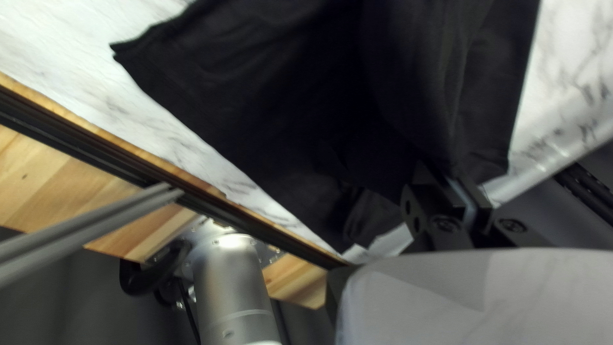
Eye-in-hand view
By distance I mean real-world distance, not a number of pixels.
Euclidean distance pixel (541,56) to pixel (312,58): 0.30m
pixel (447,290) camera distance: 0.07m
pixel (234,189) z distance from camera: 0.41m
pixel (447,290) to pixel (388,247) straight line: 0.62m
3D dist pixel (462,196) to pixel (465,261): 0.05m
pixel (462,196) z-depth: 0.12m
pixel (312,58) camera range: 0.31m
